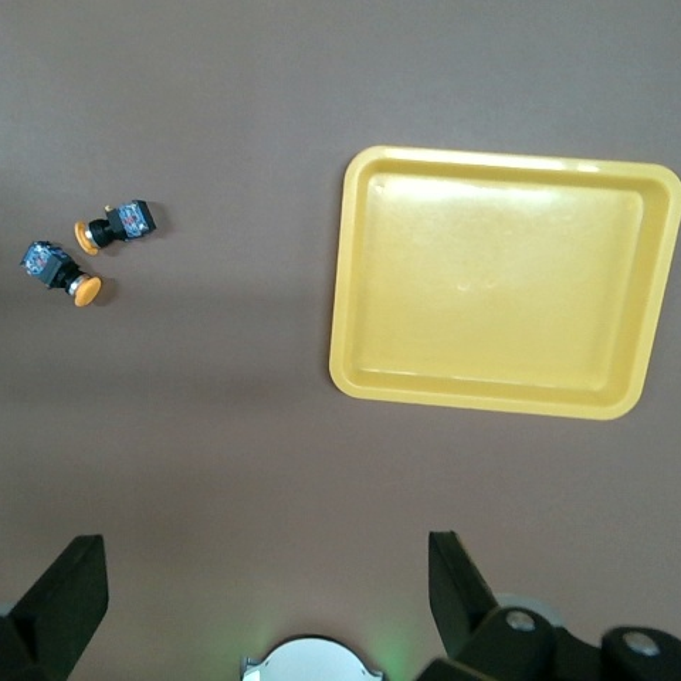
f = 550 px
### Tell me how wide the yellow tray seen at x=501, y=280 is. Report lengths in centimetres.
33.3 cm

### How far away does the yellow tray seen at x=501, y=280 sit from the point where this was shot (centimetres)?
I'd estimate 58.9 cm.

